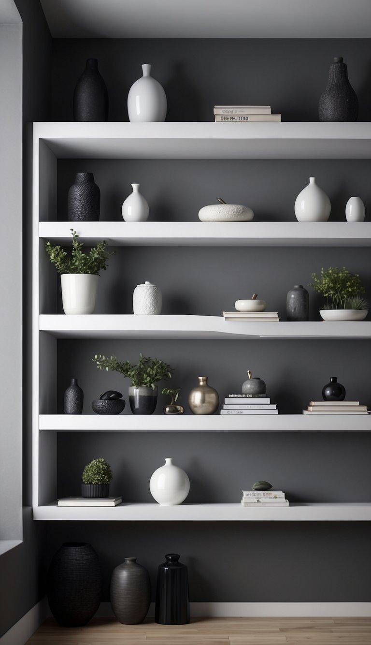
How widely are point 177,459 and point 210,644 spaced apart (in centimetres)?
82

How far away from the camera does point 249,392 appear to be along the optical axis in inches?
118

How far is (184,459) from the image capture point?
10.4 feet

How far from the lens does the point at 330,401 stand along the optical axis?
2980 mm

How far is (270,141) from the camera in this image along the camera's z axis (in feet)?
9.85

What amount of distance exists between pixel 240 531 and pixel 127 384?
87cm

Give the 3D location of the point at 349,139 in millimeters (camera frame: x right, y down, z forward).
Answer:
(729, -811, 2963)

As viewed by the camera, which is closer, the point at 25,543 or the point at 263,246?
the point at 25,543

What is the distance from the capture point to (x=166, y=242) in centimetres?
309

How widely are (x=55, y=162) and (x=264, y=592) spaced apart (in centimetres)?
227

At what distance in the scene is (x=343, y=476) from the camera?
3.15 m

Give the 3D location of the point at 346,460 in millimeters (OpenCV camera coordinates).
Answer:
(761, 649, 3156)

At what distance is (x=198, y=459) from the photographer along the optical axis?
10.4 feet

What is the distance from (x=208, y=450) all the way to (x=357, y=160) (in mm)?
1580

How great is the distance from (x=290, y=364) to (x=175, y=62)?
1.59m

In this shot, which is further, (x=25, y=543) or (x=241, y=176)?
(x=241, y=176)

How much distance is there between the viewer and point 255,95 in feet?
10.8

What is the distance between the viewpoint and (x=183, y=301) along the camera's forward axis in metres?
3.22

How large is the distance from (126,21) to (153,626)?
108 inches

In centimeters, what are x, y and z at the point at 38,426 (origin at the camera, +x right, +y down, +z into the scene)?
(-63, 45, 288)
